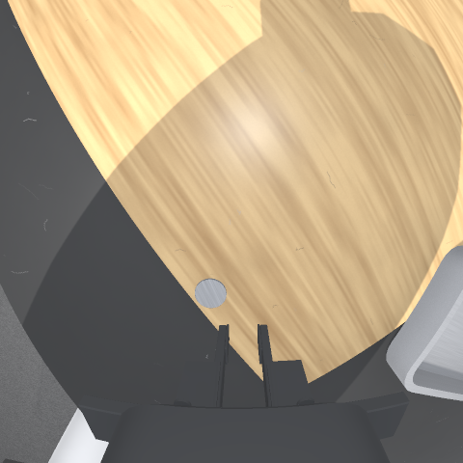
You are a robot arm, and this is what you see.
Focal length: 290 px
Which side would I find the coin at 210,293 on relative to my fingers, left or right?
left
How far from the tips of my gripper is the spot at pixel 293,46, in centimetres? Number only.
15.7
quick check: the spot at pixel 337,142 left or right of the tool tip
right
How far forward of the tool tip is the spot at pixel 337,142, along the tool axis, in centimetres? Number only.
3.8
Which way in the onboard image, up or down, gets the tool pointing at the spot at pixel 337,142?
up
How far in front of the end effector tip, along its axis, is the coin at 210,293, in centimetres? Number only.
3.4
